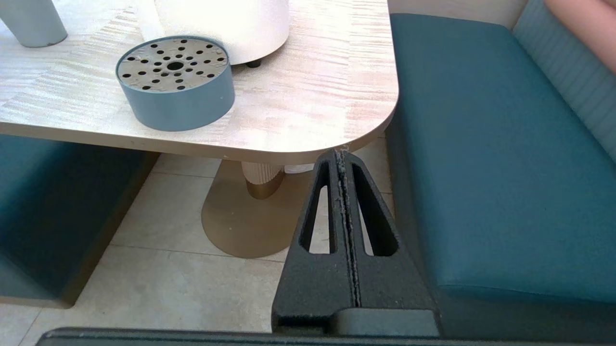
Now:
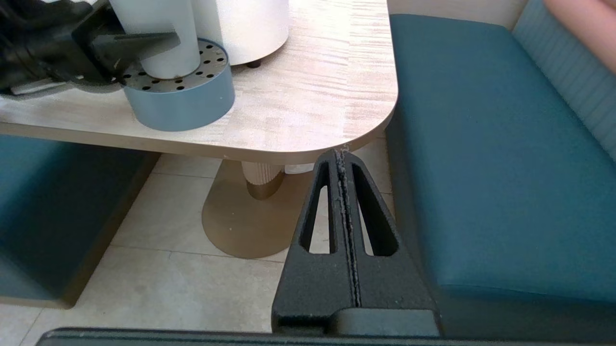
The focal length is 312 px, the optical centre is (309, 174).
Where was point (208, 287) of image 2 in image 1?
[208, 287]
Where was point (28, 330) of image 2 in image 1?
[27, 330]
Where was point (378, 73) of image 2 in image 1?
[379, 73]
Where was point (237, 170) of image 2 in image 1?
[236, 170]
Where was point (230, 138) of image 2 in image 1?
[229, 138]
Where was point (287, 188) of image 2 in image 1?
[287, 187]
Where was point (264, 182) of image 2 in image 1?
[264, 182]
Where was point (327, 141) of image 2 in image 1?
[327, 141]
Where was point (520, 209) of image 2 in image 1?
[520, 209]
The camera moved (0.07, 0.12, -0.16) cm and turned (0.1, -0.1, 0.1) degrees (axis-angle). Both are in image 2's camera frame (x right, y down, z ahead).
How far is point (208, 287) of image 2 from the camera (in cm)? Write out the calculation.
In image 1: (208, 287)
Lens distortion: small
With the camera's turn undone = (208, 287) rotated by (-0.1, 0.1, -0.1) degrees = (209, 288)
Parallax in x = 209 − 208 = 1 px, too small to triangulate
Depth by eye ≈ 92.5 cm
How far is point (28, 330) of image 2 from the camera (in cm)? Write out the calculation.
In image 1: (27, 330)
Lens distortion: small
With the camera's turn undone = (27, 330) rotated by (-0.1, 0.1, -0.1) degrees = (28, 331)
Parallax in y = 331 − 330 = 1 px, too small to triangulate
Depth by eye ≈ 84.3 cm
